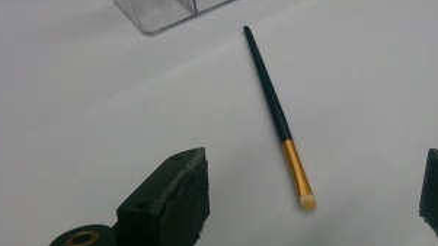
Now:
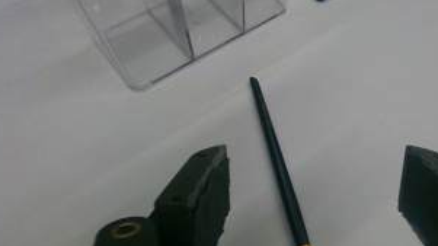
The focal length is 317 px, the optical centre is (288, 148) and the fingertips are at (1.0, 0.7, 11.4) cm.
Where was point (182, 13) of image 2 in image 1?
out of view
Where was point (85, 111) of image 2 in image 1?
[103, 49]
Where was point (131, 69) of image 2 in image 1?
[145, 19]
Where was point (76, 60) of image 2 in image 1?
[98, 15]
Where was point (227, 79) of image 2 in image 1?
[224, 29]
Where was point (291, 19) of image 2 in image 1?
out of view
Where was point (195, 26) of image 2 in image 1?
out of view
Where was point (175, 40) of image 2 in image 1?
[182, 0]
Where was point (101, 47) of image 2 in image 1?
[120, 5]
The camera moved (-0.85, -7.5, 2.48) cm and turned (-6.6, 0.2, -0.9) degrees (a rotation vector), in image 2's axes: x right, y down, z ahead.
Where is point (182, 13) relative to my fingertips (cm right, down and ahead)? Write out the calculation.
In image 1: out of view, so can't triangulate
Depth ≈ 17.3 cm
Right of the camera = (x − centre x) × depth ÷ focal length = (182 − 288) × 17.3 ÷ 317 = -5.8 cm
Down from the camera = (y − centre y) × depth ÷ focal length = (13 − 148) × 17.3 ÷ 317 = -7.4 cm
Offset = (right, down, depth) − fingertips = (-5.8, -7.4, 17.3) − (1.0, 0.7, 11.4) = (-6.8, -8.1, 5.9) cm
Between the fingers? no
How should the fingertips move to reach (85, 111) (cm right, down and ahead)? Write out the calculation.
In image 1: (103, 49)
Lens distortion: small
Without the rotation = (103, 49) rotated by (6.6, -0.2, 0.9) degrees = (95, 4)
Disparity in y = 4 − 111 = -107 px
Pixels from centre = 4 − 148 = -144 px
Depth = (focal length × move down − pixels from centre × move ahead) ÷ disparity = (317 × (-7.5) − (-144) × 2.48) ÷ (-107) = (-2377.5 − (-357.12)) ÷ (-107) = -2020.38 ÷ (-107) = 18.9 cm
Right of the camera = (x − centre x) × depth ÷ focal length = (85 − 288) × 18.9 ÷ 317 = -12.1 cm
Down from the camera = (y − centre y) × depth ÷ focal length = (111 − 148) × 18.9 ÷ 317 = -2.2 cm
Offset = (right, down, depth) − fingertips = (-12.1, -2.2, 18.9) − (1.0, 0.7, 11.4) = (-13.1, -2.9, 7.5) cm
Between the fingers? no
